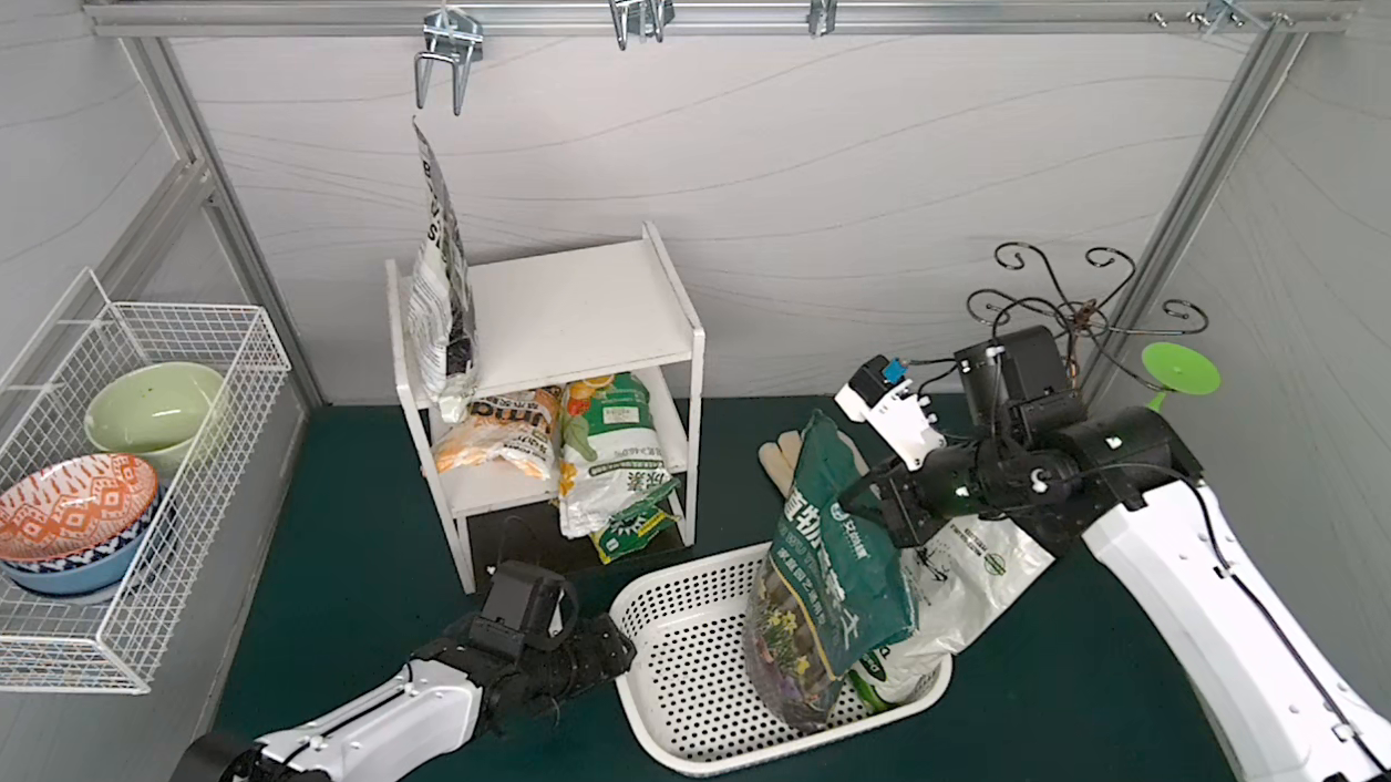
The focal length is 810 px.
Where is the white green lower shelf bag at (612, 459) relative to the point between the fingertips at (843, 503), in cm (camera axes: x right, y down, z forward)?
-22.2, -4.3, 15.2
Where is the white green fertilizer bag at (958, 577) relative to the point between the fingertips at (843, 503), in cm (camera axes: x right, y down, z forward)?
13.4, 7.8, 8.2
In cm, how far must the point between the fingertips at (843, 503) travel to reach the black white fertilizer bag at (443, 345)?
38.0
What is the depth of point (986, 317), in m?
0.857
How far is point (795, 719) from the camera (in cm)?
85.0
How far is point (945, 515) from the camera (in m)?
0.644
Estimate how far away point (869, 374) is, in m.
0.646
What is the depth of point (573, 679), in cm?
79.6
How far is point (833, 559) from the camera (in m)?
0.738
